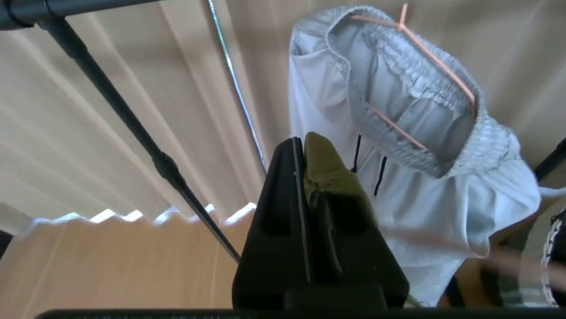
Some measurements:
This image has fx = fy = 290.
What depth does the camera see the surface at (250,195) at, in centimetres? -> About 127 cm.
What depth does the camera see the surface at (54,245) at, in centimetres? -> About 141 cm.
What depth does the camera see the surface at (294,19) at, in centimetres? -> About 61 cm.
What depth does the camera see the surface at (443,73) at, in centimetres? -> About 32 cm.
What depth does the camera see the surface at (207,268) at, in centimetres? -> About 124 cm.
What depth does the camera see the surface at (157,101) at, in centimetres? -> About 72 cm.
